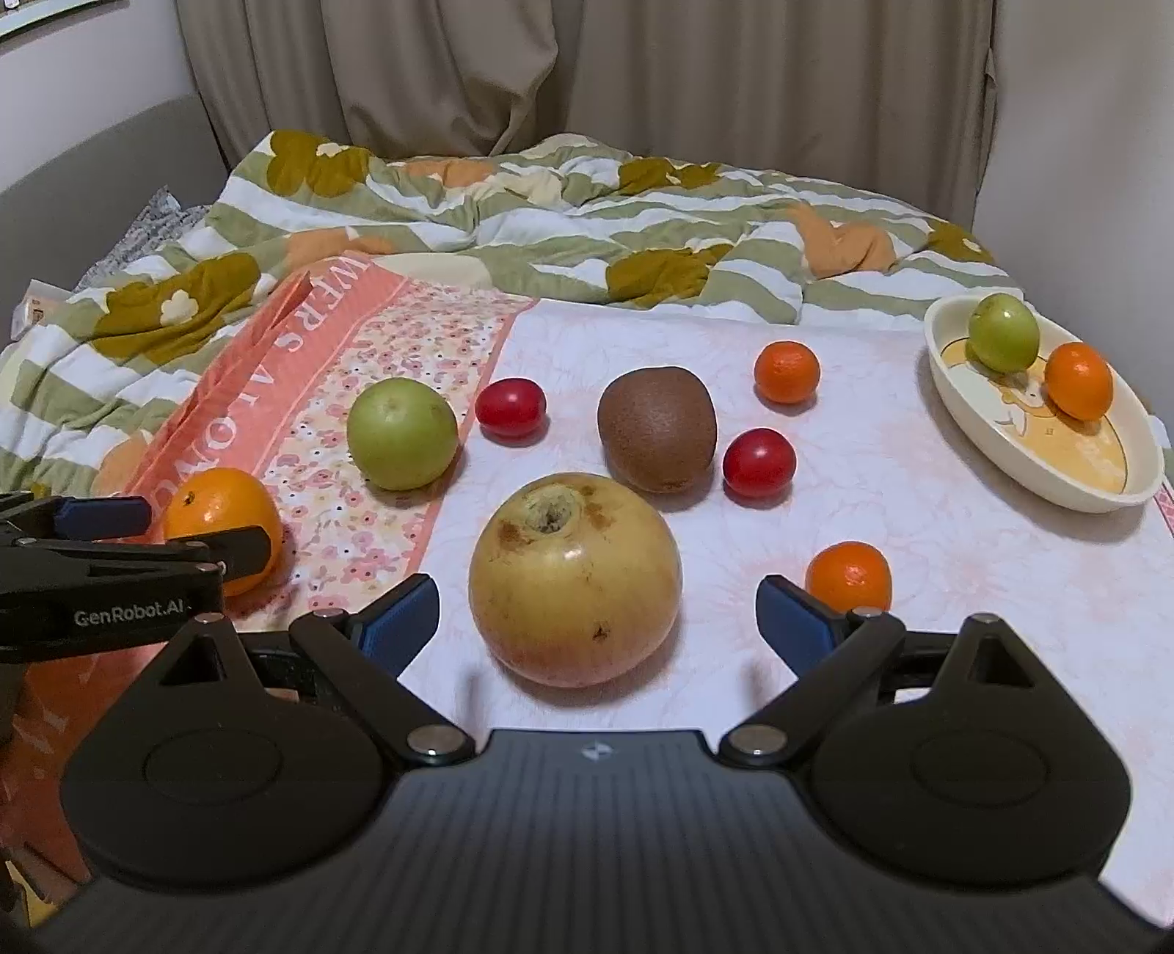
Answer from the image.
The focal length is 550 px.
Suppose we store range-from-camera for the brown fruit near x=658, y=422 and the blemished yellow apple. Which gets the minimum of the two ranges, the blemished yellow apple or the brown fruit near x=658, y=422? the blemished yellow apple
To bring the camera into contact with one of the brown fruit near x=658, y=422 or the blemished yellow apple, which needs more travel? the brown fruit
